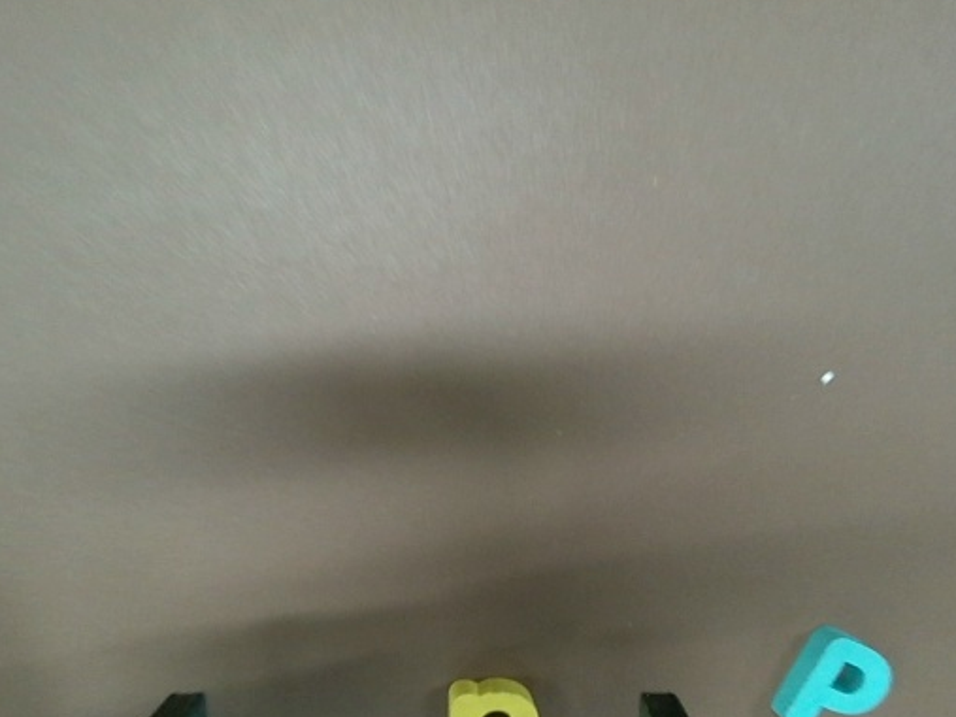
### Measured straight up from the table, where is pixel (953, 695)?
~0.0 centimeters

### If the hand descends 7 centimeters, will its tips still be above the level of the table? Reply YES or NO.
NO

